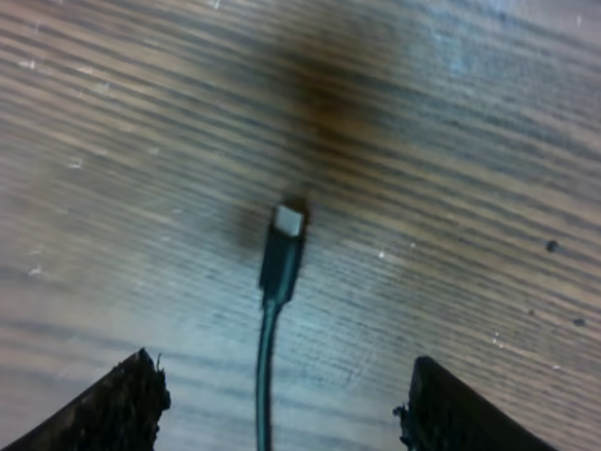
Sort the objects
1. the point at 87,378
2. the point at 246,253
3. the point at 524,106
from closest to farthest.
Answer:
the point at 524,106 → the point at 246,253 → the point at 87,378

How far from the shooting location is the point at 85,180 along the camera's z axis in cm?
12.3

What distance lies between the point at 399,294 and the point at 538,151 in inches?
2.09

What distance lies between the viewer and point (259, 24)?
10.4cm

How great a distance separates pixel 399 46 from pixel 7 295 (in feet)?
0.486

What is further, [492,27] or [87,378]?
[87,378]

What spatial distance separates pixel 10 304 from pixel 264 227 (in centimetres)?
9.7

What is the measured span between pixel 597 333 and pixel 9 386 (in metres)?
0.201

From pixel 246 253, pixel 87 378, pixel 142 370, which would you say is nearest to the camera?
pixel 142 370

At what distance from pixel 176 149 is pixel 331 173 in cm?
4.4

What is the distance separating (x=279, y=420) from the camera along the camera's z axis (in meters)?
0.144

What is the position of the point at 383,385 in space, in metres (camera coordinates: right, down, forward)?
(0.027, 0.052, 0.135)

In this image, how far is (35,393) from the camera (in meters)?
0.154

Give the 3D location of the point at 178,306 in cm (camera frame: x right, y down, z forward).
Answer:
(-4.0, 2.6, 13.4)

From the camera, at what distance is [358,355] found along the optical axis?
13.2 centimetres

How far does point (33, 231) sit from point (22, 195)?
0.012 metres

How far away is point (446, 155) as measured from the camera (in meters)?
0.109

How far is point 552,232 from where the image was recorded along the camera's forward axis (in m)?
0.113

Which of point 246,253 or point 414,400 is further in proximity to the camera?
point 246,253

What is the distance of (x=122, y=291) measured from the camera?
0.134m

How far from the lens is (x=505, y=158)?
0.354 feet

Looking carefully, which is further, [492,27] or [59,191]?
[59,191]

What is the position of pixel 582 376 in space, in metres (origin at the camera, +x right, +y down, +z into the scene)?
(0.085, 0.045, 0.126)
